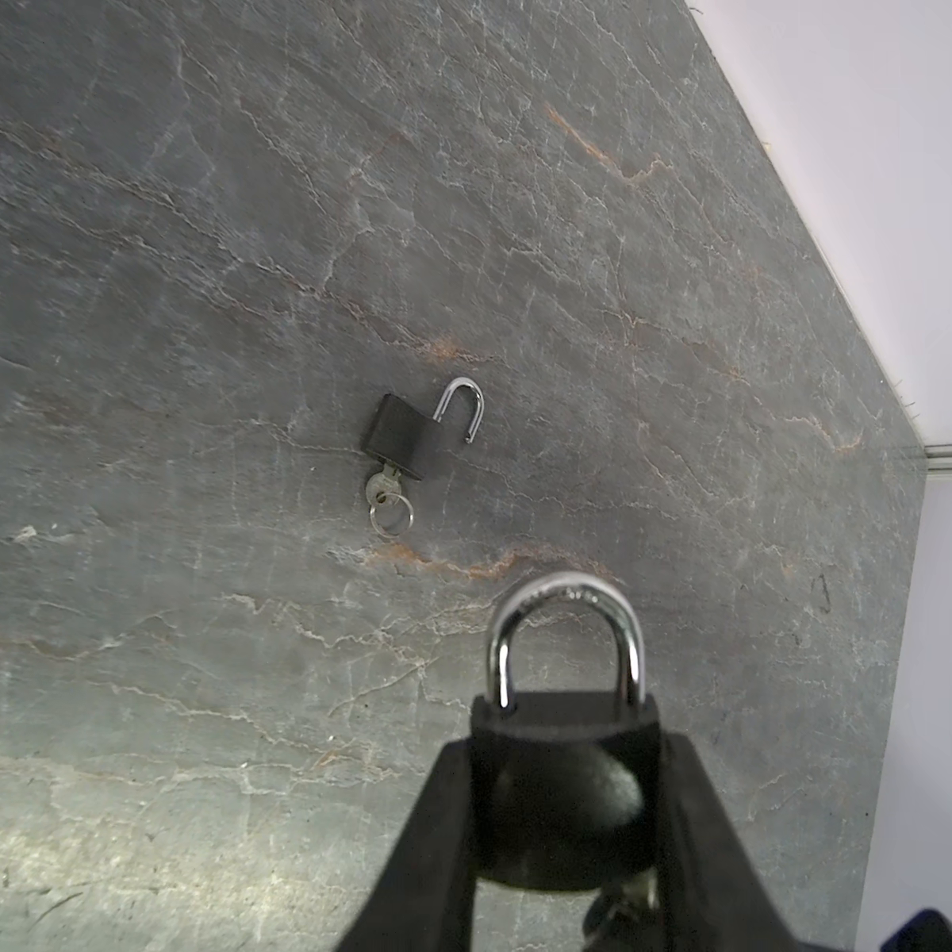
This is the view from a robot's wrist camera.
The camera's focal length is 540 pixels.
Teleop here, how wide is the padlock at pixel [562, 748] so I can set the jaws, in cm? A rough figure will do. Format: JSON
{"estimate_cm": 3}
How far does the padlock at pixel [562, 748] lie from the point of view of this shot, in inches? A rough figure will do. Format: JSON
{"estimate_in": 3}
